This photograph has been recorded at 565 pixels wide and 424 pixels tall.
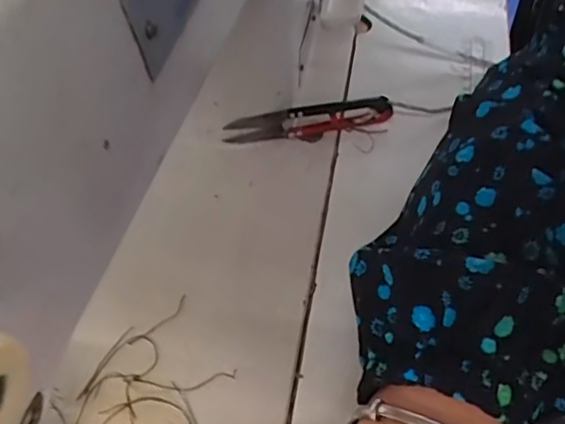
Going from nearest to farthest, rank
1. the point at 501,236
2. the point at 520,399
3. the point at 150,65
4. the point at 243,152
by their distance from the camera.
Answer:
the point at 150,65 → the point at 520,399 → the point at 501,236 → the point at 243,152

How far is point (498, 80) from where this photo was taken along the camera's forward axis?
0.31 metres

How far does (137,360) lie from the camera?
288 millimetres

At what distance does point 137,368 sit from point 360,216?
0.486ft

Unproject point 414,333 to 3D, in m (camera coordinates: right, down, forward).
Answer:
(0.053, 0.049, 0.235)

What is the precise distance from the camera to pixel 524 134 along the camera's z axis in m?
0.28

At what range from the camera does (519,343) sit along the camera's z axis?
9.06 inches

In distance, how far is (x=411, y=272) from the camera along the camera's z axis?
0.24m

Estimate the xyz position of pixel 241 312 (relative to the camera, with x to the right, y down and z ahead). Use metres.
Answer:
(-0.022, 0.052, 0.308)

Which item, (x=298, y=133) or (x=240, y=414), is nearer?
(x=240, y=414)

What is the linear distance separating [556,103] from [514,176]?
5.0cm

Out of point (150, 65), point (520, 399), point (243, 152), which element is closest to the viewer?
point (150, 65)

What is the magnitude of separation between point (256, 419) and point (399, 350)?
80mm

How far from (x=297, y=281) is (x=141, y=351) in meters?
0.09

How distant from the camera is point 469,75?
414 millimetres

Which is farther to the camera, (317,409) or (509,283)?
(317,409)

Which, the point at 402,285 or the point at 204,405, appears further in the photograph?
the point at 204,405

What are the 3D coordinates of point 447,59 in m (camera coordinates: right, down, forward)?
(0.117, -0.108, 0.417)

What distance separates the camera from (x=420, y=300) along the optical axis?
0.782ft

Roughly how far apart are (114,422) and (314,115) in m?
0.21

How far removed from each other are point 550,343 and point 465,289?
0.04 m

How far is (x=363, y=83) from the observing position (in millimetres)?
412

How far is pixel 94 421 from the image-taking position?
27.1 centimetres
